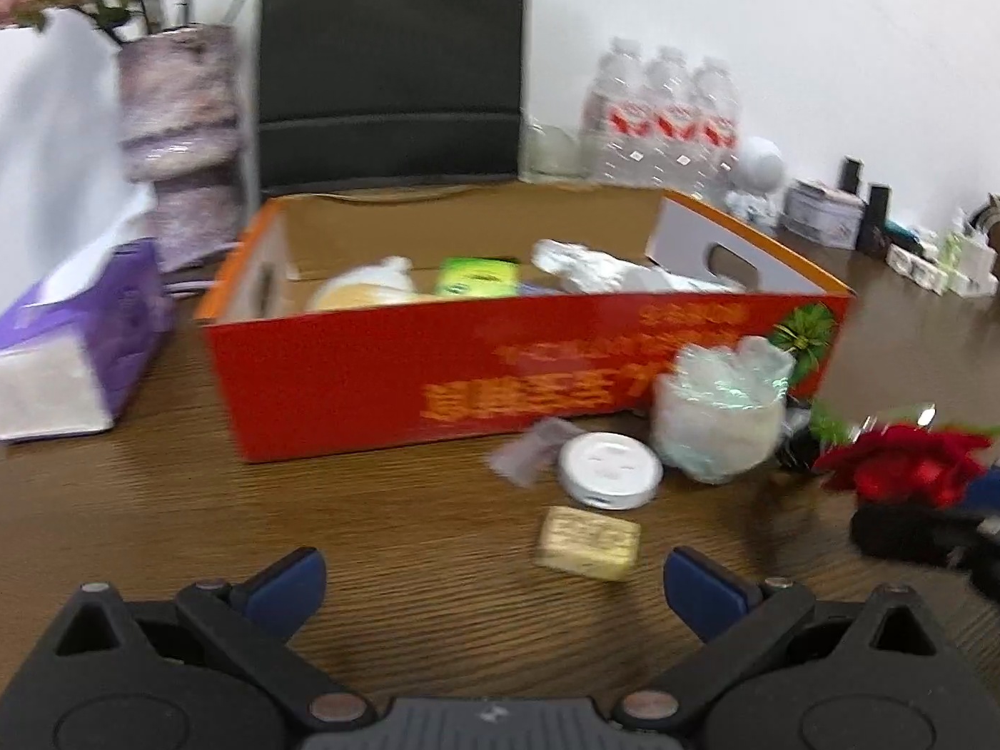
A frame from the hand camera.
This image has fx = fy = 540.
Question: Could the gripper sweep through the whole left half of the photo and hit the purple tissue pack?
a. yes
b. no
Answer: a

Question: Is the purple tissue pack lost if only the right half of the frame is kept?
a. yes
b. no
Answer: a

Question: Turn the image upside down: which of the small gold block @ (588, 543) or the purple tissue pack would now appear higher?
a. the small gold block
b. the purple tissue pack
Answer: a

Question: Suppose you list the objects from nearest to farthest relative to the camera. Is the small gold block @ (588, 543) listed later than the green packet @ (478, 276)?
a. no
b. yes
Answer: a

